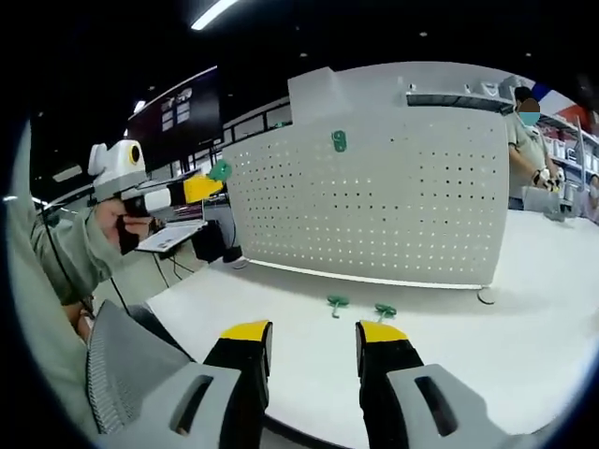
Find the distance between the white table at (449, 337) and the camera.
The camera is 0.232m from the white table at (449, 337).

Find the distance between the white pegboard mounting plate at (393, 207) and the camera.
The camera is 0.359m from the white pegboard mounting plate at (393, 207).

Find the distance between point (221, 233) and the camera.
The camera is 2.536m from point (221, 233).

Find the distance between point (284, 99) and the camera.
The camera is 3.360m from point (284, 99).

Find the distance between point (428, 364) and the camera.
The camera is 0.200m from point (428, 364).

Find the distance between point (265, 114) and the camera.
The camera is 3.684m from point (265, 114).

